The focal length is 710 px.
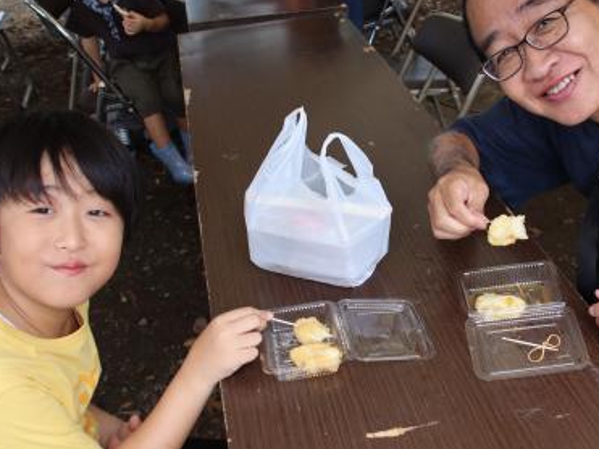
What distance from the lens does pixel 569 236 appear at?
10.6 ft

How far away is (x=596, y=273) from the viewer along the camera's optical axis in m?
1.57

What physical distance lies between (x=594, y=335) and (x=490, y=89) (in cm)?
394

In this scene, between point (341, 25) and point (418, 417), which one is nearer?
point (418, 417)

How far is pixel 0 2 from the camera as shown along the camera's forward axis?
323 inches

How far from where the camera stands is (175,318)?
311 centimetres

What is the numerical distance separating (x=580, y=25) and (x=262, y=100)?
1.20 meters

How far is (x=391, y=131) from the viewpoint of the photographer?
199cm

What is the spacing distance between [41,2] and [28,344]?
11.1 ft

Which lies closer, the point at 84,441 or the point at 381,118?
the point at 84,441

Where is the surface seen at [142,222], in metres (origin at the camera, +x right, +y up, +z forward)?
(-0.83, 0.01, 3.88)

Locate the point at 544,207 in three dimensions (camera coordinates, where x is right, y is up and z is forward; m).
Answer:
(1.25, 0.09, 3.49)

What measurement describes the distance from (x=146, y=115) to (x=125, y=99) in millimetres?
149

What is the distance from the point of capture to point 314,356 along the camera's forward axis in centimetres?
115

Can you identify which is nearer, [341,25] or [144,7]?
[341,25]

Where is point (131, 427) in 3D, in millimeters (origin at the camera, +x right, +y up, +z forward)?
(-351, -429, 1548)

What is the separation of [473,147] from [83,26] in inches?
123

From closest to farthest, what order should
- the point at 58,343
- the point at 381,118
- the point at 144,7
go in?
the point at 58,343 → the point at 381,118 → the point at 144,7

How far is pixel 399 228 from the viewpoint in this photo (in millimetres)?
1534

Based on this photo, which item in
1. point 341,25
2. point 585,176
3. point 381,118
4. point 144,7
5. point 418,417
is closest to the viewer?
point 418,417

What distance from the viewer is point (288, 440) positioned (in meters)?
1.03

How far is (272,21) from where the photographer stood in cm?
314

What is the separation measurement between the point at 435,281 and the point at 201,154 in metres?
0.88
